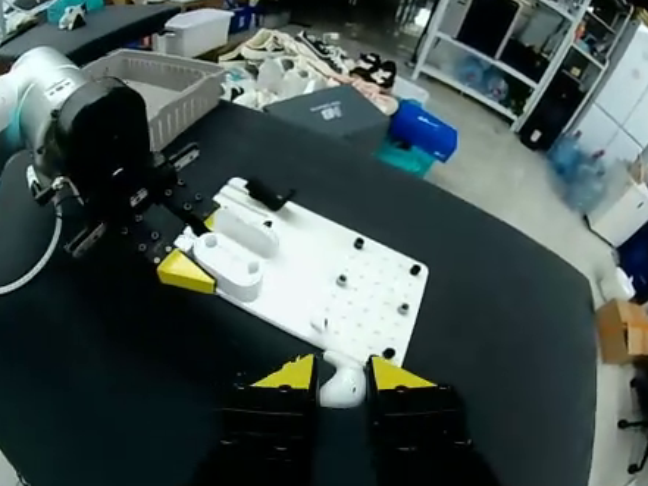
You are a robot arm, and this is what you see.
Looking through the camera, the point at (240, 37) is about 2.58 meters away.
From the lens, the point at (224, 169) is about 0.44 meters away.
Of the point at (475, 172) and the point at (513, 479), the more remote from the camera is the point at (475, 172).
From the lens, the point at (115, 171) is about 0.18 meters away.
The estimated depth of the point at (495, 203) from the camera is 1.81 meters.
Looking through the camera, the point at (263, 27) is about 2.90 meters away.
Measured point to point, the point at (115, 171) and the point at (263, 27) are 3.69 meters apart.
